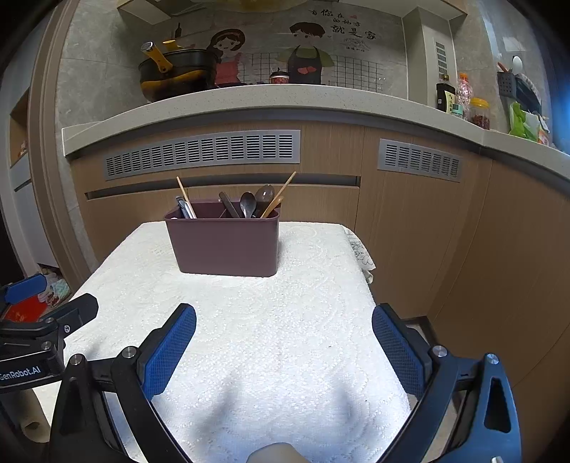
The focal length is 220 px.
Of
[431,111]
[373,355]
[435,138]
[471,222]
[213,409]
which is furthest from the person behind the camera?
[471,222]

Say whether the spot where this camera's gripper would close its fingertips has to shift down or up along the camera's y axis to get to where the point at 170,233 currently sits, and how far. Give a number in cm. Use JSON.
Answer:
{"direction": "up", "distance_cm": 5.0}

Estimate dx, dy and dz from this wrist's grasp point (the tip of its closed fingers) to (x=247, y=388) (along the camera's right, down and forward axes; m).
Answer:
(-0.039, 0.115, 0.059)

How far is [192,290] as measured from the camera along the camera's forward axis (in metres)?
0.319

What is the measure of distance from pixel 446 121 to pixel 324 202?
401 millimetres

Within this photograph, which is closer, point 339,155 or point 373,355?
point 373,355

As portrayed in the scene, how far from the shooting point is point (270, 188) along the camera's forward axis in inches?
14.74

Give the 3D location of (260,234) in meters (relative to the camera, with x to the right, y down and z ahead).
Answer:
(-0.034, -0.010, 0.315)

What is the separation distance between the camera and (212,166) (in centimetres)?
48.8

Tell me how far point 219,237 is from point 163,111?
0.362 m

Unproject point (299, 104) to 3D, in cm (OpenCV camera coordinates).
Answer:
(3.3, -29.0, 39.6)

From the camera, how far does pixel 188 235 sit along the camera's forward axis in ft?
1.044

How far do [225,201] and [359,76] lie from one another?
0.946 m

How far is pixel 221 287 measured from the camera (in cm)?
32.8

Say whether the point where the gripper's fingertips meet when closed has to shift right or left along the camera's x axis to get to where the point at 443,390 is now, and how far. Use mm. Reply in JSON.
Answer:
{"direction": "right", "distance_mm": 50}

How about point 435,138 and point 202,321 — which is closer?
point 202,321

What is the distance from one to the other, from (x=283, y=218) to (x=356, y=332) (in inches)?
14.04

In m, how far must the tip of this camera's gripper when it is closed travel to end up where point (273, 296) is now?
0.192

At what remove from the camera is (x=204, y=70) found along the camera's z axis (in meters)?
0.538

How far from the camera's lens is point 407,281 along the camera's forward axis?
64.3cm

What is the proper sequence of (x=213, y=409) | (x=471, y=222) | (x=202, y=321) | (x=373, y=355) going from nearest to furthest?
(x=213, y=409), (x=373, y=355), (x=202, y=321), (x=471, y=222)

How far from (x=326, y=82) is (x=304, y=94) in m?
0.625

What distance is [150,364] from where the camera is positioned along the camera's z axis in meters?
0.060

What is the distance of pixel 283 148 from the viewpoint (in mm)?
467

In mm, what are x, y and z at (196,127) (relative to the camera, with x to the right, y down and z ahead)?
(-207, -271, 440)

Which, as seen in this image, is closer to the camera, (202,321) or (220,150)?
(202,321)

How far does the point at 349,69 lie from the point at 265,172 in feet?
2.579
